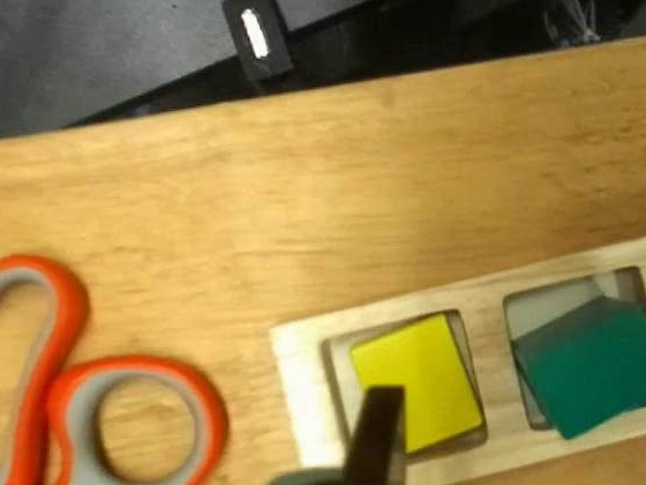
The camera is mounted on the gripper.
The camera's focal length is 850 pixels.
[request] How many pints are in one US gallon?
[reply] 8 pints
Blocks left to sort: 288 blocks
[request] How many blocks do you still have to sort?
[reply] 288 blocks
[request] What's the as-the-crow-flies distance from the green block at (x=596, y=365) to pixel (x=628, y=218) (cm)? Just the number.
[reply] 5.4
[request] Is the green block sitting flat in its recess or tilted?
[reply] The green block is tilted and not seated flat in its recess.
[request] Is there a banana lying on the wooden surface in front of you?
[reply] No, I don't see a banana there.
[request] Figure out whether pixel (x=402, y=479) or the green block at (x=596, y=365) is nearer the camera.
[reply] pixel (x=402, y=479)
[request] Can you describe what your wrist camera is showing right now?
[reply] I see a wooden surface with orange and grey scissor handles on the left and a pale wooden tray on the right. The tray has square recesses, with a yellow block in one and a green block at another. Beyond the wooden surface there is a dark area with a small black object that has a bright white strip.
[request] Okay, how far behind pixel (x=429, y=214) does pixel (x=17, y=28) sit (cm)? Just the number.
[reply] 15.5
